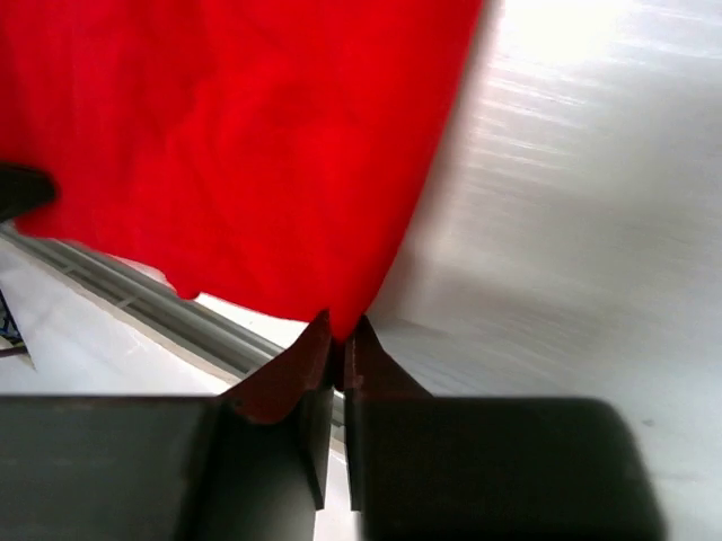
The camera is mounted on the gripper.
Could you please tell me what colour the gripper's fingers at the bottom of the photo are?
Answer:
The gripper's fingers are black or very dark grey.
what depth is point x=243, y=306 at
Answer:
0.167 metres.
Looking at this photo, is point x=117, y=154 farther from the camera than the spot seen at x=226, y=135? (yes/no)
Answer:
Yes.
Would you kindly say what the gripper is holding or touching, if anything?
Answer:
The edge of a red cloth
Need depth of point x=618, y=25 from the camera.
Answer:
0.082 metres.
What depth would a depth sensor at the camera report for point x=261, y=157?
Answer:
0.134 metres.
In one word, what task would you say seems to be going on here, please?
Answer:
Folding
